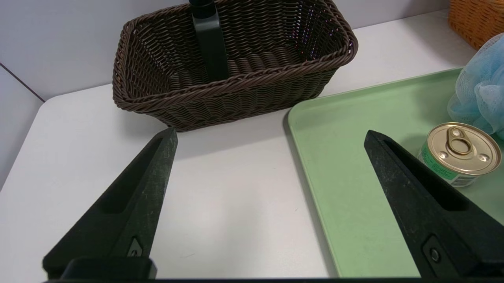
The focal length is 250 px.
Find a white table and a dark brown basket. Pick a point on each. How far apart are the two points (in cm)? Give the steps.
White table: at (220, 204), depth ≈ 30.7 cm
Dark brown basket: at (236, 92), depth ≈ 30.2 cm
Offset in the image plane ≈ 13.6 cm
Depth offset = 30.7 − 30.2 = 0.5 cm
Straight-line distance = √(offset in the image plane² + depth offset²) = √(13.6² + 0.5²) = 13.6 cm
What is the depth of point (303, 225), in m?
0.279
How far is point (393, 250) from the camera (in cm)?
25.1
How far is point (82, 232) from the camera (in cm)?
6.5
